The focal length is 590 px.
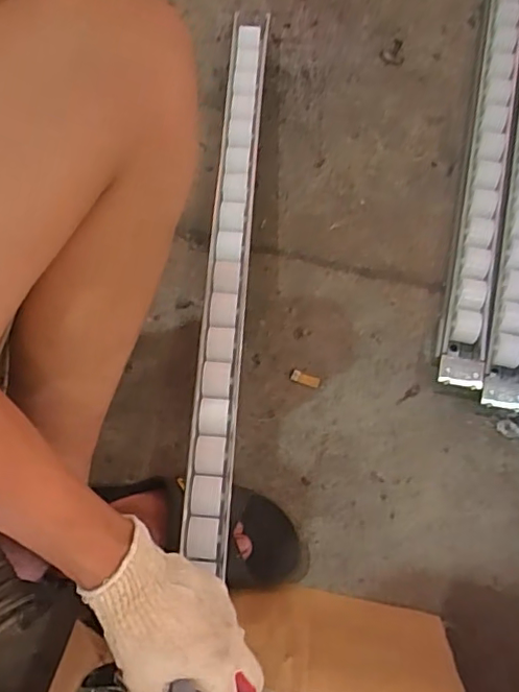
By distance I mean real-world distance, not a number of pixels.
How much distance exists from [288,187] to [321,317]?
0.166 metres

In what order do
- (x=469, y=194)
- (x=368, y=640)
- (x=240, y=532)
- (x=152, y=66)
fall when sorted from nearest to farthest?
(x=152, y=66) → (x=368, y=640) → (x=240, y=532) → (x=469, y=194)

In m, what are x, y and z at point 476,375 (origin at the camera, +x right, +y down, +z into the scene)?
(0.224, 0.032, 0.631)

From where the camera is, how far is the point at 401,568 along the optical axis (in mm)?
608

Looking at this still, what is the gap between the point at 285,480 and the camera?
62.0cm

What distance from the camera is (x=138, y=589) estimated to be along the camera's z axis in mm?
363

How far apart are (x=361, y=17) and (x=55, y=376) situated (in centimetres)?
66.9

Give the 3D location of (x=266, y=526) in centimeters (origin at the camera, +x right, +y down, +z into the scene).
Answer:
(0.6, 18.4, 59.0)

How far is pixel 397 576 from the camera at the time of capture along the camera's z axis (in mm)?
606

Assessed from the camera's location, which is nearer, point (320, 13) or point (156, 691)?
point (156, 691)

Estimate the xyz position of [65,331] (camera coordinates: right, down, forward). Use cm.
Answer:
(-12.6, -0.9, 37.6)

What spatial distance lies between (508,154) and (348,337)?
0.284 meters

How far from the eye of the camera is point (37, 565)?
0.494 meters

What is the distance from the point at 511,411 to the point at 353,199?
30.1cm

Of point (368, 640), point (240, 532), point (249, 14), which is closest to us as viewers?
point (368, 640)

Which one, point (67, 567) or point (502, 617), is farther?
point (502, 617)

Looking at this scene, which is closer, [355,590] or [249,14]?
[355,590]

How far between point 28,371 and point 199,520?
19.6 centimetres

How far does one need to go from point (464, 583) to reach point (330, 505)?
6.16 inches

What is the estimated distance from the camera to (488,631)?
23.49 inches

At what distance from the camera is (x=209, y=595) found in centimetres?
40.3

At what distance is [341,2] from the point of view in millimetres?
820

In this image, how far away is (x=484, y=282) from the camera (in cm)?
66.1
